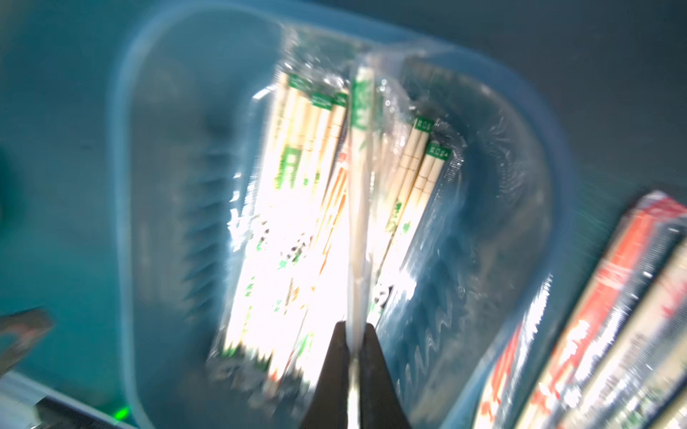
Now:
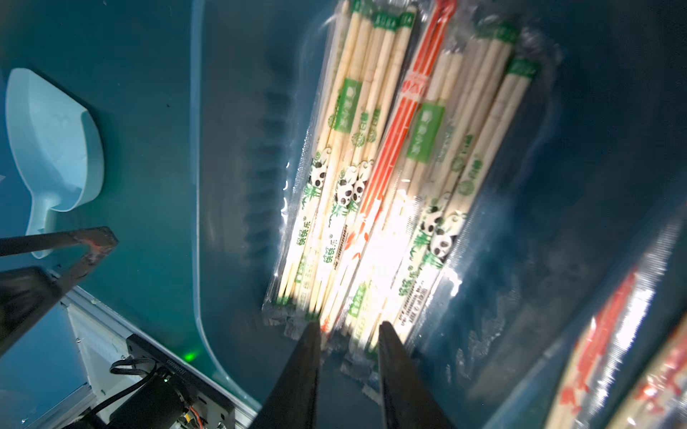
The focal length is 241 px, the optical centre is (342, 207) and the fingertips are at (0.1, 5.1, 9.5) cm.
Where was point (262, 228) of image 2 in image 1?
[205, 282]
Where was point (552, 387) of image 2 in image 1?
[475, 403]
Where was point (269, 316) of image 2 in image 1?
[216, 369]
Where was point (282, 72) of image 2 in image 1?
[220, 133]
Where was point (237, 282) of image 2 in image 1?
[178, 339]
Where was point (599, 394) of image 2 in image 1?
[508, 404]
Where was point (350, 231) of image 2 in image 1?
[296, 283]
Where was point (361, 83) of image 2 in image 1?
[302, 151]
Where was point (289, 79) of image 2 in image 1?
[229, 138]
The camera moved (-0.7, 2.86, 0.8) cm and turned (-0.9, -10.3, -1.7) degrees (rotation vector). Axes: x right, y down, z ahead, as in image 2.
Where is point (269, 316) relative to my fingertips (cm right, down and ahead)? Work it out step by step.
Match in image 1: (216, 369)
Lens distortion: small, but non-square pixels can throw off triangulation
Depth ~ 18.5 cm
Right of the camera ~ -5.6 cm
Down from the camera ~ 7.9 cm
Offset = (right, down, depth) - fingertips = (-5.6, 7.9, 18.5) - (0.1, 5.1, 9.5) = (-5.7, 2.8, 9.0) cm
If I closed now, would that point be between the fingertips? no
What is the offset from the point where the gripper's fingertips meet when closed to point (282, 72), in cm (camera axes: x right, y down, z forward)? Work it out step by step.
Match in image 1: (220, 133)
Lens distortion: small
With the camera's turn undone = (220, 133) rotated by (0.9, 10.3, 1.7) degrees = (272, 131)
Shift in y = 131 - 72 = 59 px
Pixels from centre = 131 - 207 = -76 px
Depth = (focal length * move down - pixels from centre * move ahead) / shift = (241 * 2.86 - (-76) * 0.8) / 59 = (689.26 - (-60.8)) / 59 = 750.06 / 59 = 12.7 cm
Right of the camera ~ -3.1 cm
Down from the camera ~ -6.7 cm
Offset = (right, down, depth) - fingertips = (-3.1, -6.7, 12.7) - (0.1, 5.1, 9.5) = (-3.2, -11.8, 3.2) cm
If I closed now, would that point be between the fingertips? no
